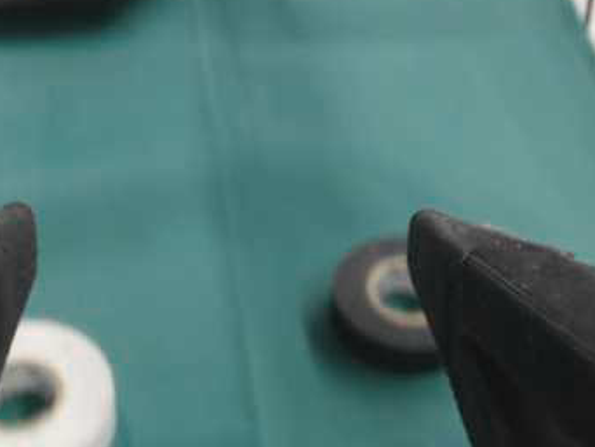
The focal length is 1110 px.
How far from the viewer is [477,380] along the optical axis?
14.8 cm

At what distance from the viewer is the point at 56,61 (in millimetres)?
629

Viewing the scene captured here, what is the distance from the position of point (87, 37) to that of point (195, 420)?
27.8cm

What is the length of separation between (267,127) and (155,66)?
81mm

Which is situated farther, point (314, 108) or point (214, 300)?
point (314, 108)

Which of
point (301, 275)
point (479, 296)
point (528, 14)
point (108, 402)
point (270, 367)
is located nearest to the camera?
point (479, 296)

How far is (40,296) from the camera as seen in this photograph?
0.504 metres

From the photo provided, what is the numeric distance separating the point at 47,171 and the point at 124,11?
0.147 m

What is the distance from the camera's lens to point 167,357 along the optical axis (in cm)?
48.4

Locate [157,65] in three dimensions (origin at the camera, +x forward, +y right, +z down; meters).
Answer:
(0.631, -0.080, -0.091)

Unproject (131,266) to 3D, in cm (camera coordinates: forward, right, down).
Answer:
(52.0, -7.8, 2.1)

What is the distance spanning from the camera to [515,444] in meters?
0.136

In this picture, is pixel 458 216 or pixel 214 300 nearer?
pixel 214 300

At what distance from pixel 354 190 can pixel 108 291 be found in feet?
0.454

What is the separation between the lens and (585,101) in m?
0.634

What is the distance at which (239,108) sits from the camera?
60.9 centimetres

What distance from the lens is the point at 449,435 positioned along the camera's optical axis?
1.527ft

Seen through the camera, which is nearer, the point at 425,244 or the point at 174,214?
the point at 425,244

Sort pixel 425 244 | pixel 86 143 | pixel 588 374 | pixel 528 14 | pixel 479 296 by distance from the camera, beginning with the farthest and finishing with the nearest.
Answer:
pixel 528 14
pixel 86 143
pixel 425 244
pixel 479 296
pixel 588 374

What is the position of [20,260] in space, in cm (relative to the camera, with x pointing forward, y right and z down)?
(15.8, -4.0, 0.5)

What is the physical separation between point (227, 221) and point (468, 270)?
404 mm

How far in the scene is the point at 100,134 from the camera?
586mm

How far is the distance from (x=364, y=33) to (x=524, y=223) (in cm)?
17.3
